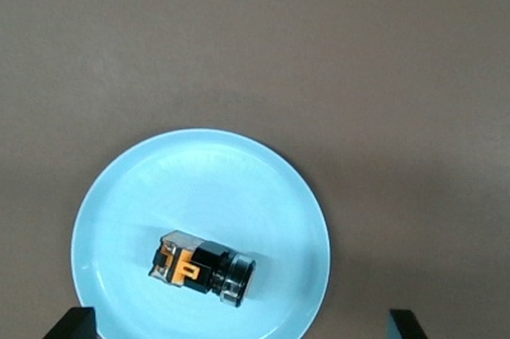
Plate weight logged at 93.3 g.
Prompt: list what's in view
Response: blue plate, black-and-orange switch-like part, gripper fingertips

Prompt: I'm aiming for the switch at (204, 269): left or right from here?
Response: Left.

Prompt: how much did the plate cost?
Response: Can't tell what the plate cost from a photo.

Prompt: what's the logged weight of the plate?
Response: The plate's logged weight is 93.3 g.

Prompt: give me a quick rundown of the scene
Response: A light blue round plate sits on a plain brownish-grey surface, with a small black, orange and clear component lying on it. Dark gripper fingertips poke in at the bottom edge, and the rest of the surface is empty.

